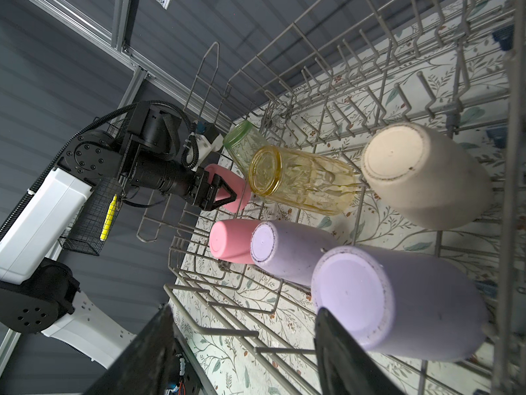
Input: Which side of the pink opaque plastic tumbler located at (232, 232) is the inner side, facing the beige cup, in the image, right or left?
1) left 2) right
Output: 2
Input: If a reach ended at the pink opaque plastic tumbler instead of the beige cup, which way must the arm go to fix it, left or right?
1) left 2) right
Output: 2
